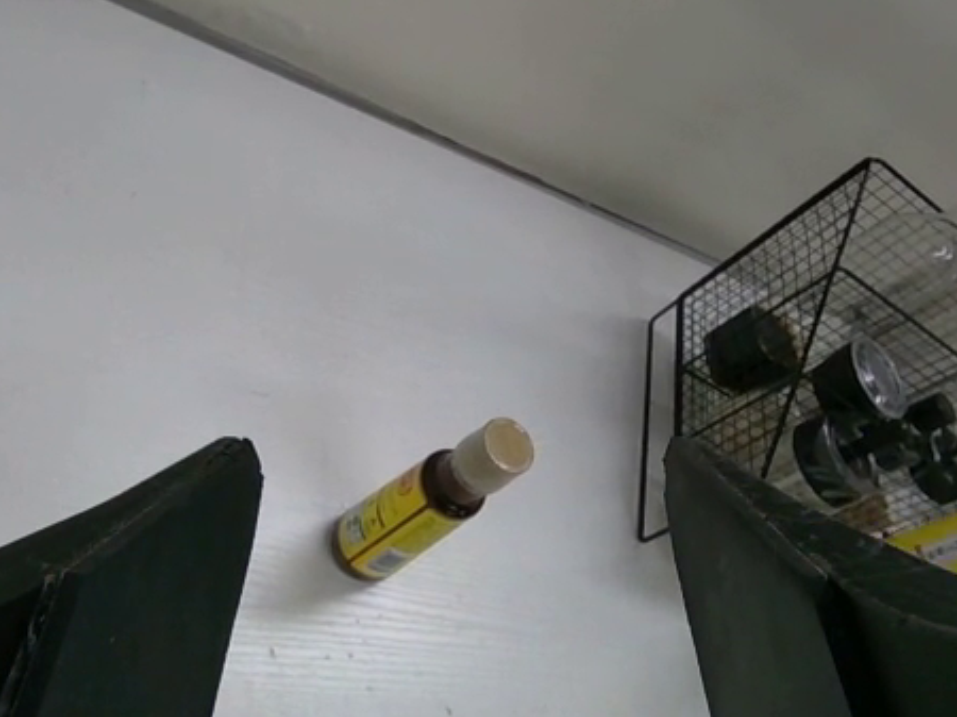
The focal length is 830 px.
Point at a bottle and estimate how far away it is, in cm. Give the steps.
Position in the image: (432, 498)
Endpoints: (411, 468), (454, 529)
Span in the image = √((454 − 411)² + (529 − 468)²) = 75 px
True span ≈ 3.6 cm
Depth = focal length × true span / span in the image = 830 × 3.6 / 75 = 39.8 cm
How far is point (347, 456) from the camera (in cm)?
50.2
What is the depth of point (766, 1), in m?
0.624
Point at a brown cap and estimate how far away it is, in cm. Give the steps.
Position in the image: (494, 456)
Endpoints: (460, 479), (526, 432)
Span in the image = √((526 − 460)² + (479 − 432)²) = 81 px
True span ≈ 3.7 cm
Depth = focal length × true span / span in the image = 830 × 3.7 / 81 = 37.9 cm
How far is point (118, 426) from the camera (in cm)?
43.0
